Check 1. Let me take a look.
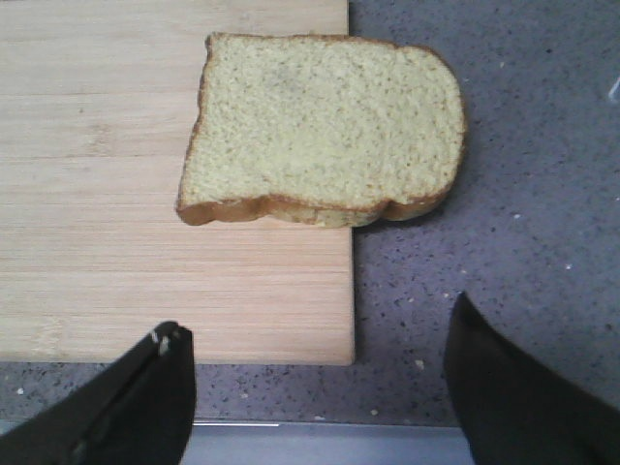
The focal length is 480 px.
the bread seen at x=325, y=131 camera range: 244 mm
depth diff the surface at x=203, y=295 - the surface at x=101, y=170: -35 mm
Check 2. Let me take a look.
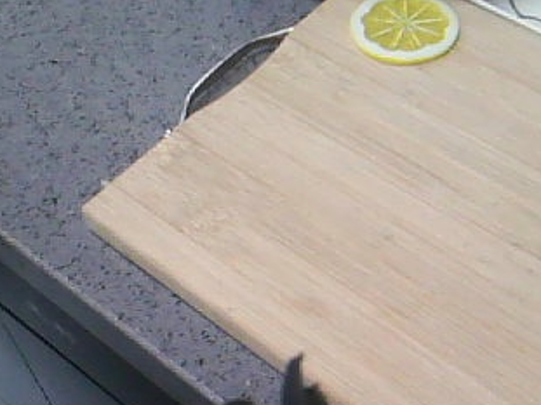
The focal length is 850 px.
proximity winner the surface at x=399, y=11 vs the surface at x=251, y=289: the surface at x=251, y=289
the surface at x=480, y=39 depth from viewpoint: 469 mm
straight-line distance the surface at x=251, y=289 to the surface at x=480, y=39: 199 mm
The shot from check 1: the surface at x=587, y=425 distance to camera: 68 mm
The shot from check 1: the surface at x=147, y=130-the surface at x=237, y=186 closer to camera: the surface at x=237, y=186
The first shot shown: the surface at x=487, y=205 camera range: 254 mm
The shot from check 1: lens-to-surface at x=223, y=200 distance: 233 mm
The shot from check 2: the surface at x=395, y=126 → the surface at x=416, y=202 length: 49 mm
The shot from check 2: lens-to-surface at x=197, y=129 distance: 432 mm
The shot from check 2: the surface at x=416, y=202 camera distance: 404 mm
